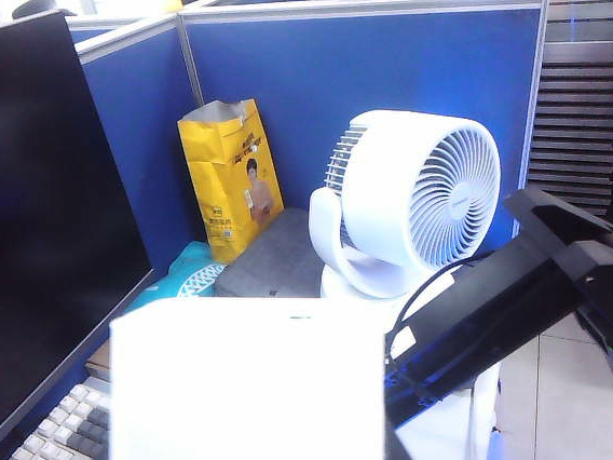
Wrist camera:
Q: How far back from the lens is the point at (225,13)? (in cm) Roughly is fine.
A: Somewhere near 85 cm.
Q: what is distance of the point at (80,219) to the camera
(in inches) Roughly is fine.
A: Approximately 23 in.
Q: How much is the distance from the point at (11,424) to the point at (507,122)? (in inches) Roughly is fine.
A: That's roughly 30 in.
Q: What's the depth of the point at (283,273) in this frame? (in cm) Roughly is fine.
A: 81 cm or so.
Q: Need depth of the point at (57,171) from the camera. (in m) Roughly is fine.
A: The camera is 0.53 m from the point at (57,171).
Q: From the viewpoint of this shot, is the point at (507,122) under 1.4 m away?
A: yes
